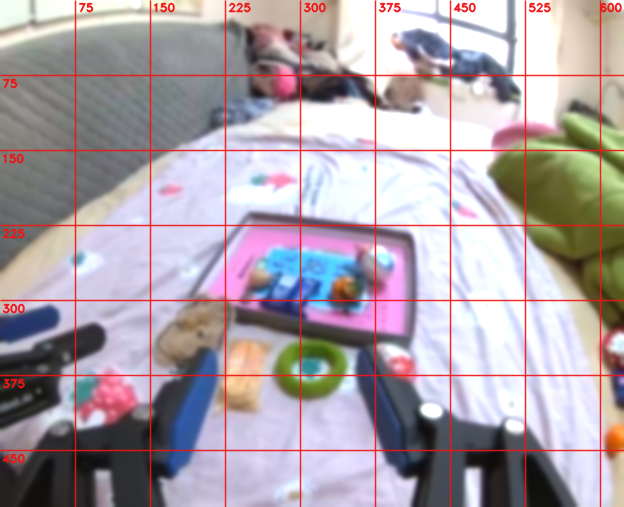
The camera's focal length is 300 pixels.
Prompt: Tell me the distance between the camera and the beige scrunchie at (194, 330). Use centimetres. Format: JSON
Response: {"answer_cm": 31.5}

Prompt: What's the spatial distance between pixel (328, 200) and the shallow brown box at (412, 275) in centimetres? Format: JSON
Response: {"answer_cm": 27.5}

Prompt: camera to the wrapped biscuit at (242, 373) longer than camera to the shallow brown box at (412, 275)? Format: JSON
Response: {"answer": false}

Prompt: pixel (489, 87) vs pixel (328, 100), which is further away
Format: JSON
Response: {"answer": "pixel (489, 87)"}

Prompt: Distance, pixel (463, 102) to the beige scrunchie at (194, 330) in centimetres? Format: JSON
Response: {"answer_cm": 292.5}

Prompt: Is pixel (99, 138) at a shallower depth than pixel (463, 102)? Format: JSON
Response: {"answer": true}

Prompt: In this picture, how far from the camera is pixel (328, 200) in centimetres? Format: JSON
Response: {"answer_cm": 63.8}

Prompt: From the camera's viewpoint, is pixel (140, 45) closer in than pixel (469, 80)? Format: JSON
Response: {"answer": true}

